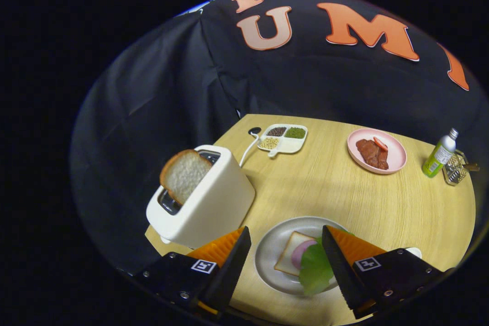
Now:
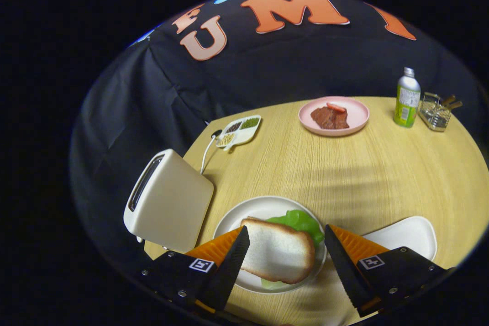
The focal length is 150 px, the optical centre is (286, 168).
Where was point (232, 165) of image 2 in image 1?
[274, 173]
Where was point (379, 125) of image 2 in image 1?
[410, 169]
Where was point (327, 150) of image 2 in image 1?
[366, 184]
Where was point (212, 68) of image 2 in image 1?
[263, 60]
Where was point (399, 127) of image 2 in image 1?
[424, 175]
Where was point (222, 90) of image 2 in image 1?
[267, 86]
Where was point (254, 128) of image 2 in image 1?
[300, 140]
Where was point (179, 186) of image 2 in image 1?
[231, 193]
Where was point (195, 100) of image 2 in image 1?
[234, 88]
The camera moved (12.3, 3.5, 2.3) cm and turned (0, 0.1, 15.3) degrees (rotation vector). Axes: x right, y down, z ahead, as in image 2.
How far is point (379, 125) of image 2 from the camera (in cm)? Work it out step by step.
Same point in image 1: (410, 169)
Lens distortion: too large to triangulate
Estimated depth ≈ 33.2 cm
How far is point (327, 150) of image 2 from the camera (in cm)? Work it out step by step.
Same point in image 1: (366, 184)
Lens distortion: too large to triangulate
Estimated depth ≈ 33.2 cm
